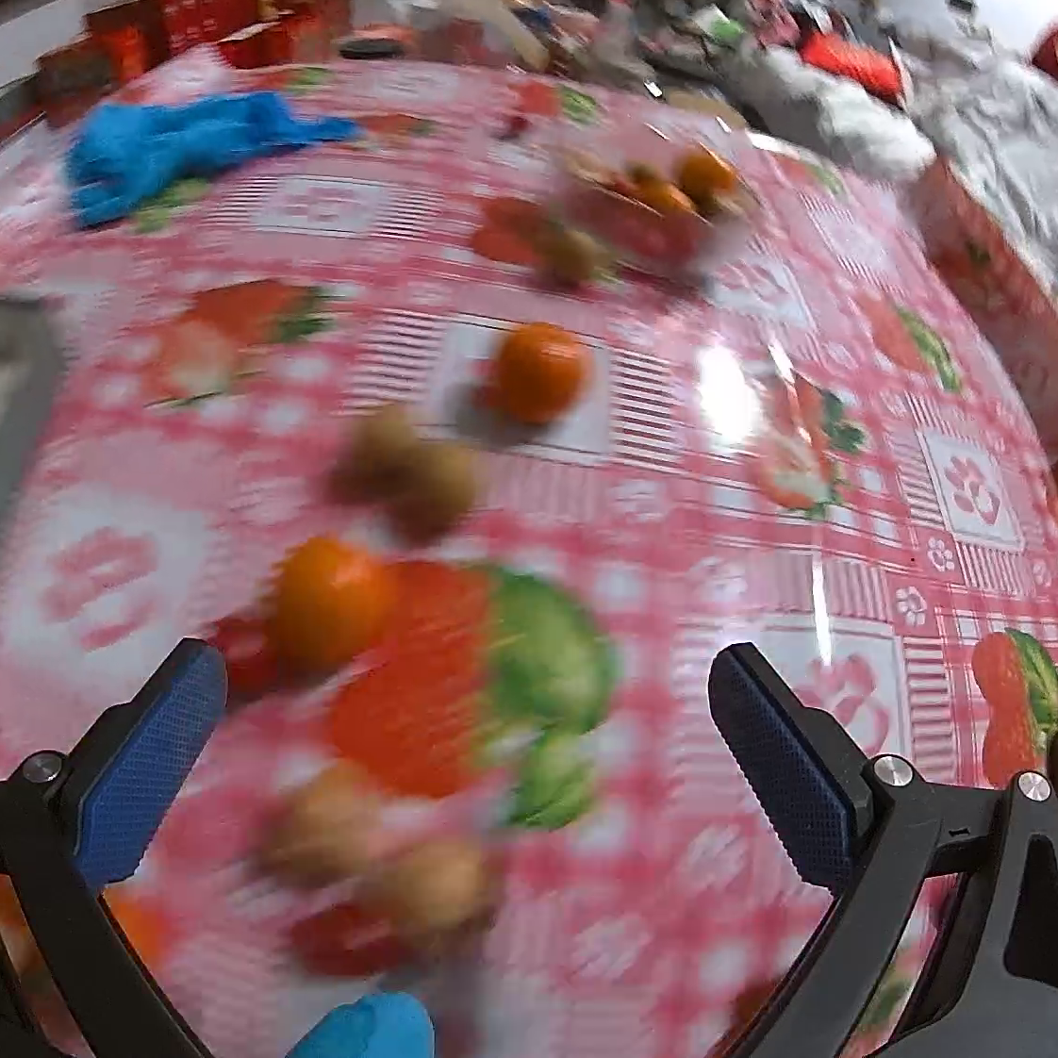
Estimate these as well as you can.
After releasing the dark red tomato at (240, 638), which way in the camera image should the wrist move to get to the orange at (539, 374), right or left? Answer: right
Hit the dark red tomato at (240, 638) from its right side, as seen in the image: would it move toward the picture's middle? Answer: no
